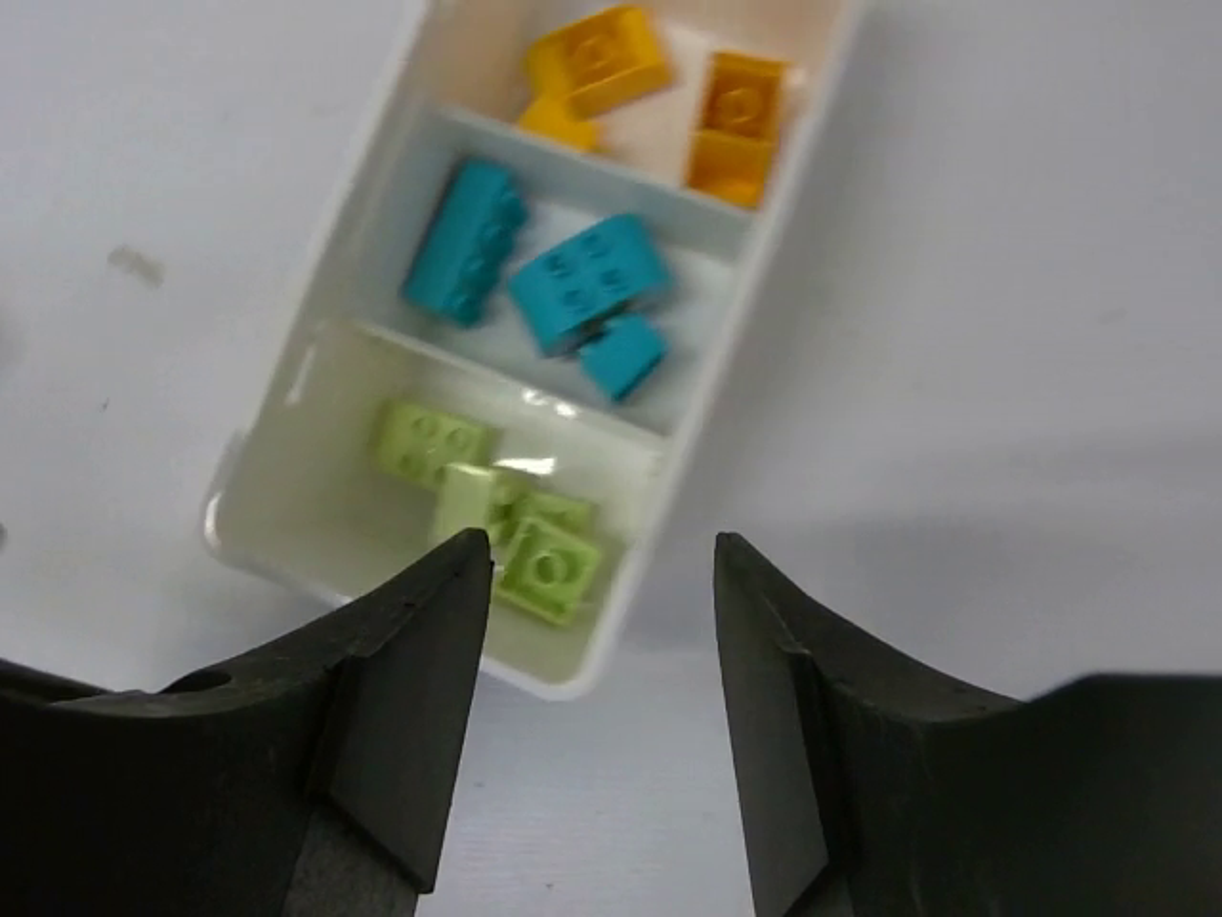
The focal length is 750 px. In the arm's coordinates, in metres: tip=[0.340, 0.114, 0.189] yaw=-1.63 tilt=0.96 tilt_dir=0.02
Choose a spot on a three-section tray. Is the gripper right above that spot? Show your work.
Three-section tray: at (564, 669)
Going straight down, the gripper lands at: (639, 537)
Error right in the image: about -0.025 m
Error up in the image: about -0.044 m
Image right, in the arm's axes = (cos(yaw), sin(yaw)) = (cos(-1.63), sin(-1.63)) = (-0.059, -0.998)
Image up, in the arm's axes = (-sin(yaw), cos(yaw)) = (0.998, -0.059)
Move = error right * image right + error up * image up = -0.025 * (-0.059, -0.998) + (-0.044) * (0.998, -0.059) = (-0.042, 0.028) m
Goal = tip + move = (0.340, 0.114) + (-0.042, 0.028) = (0.298, 0.142) m
Distance to move = sqrt((-0.042)^2 + 0.028^2) = 0.050 m
Lined up (within 0.02 m)? 0.050 >= 0.02, so no
